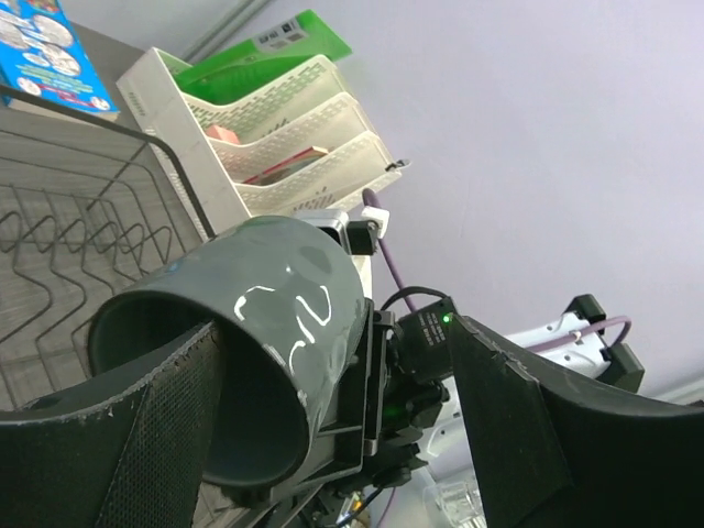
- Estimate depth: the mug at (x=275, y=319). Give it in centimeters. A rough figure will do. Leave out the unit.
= 14
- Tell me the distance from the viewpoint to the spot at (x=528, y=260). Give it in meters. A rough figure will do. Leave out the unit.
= 0.76
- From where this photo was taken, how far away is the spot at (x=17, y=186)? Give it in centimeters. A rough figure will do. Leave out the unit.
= 43
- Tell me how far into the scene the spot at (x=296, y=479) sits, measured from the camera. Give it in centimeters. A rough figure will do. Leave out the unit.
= 20
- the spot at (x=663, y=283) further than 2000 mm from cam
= no
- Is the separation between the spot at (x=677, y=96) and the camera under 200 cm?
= yes
